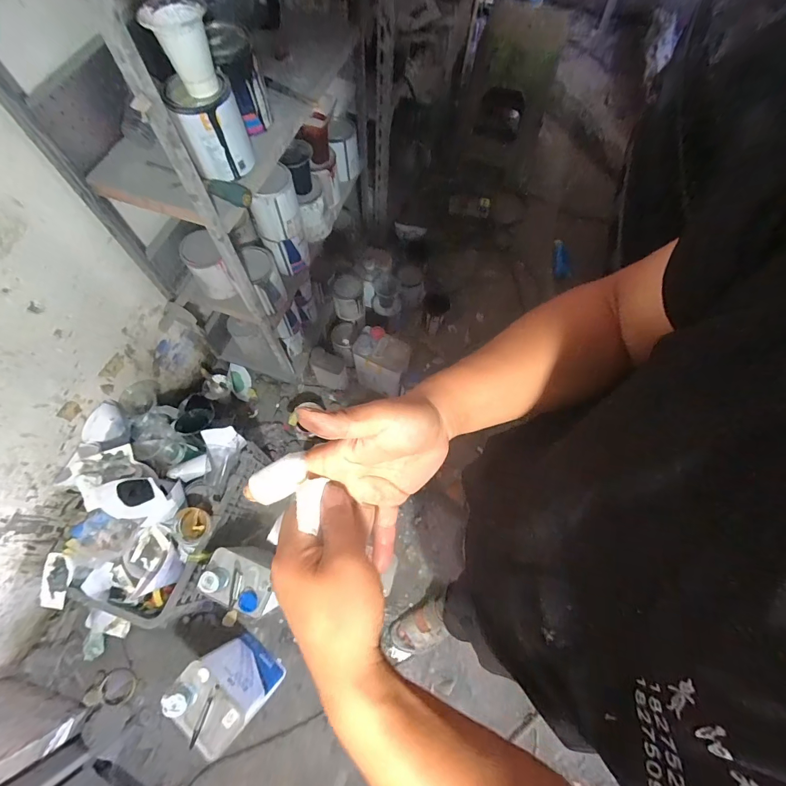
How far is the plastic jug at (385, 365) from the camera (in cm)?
131.8
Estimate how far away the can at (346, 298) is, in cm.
137.7
